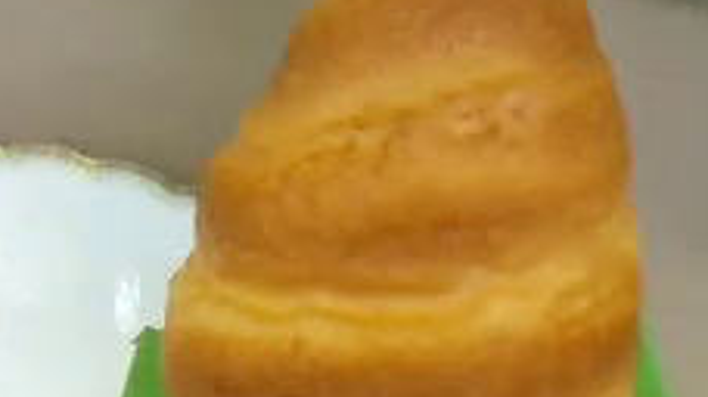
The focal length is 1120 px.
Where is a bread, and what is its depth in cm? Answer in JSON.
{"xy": [411, 283], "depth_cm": 10.5}
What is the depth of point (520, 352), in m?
0.103
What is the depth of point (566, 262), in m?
0.108
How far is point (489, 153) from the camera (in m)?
0.105
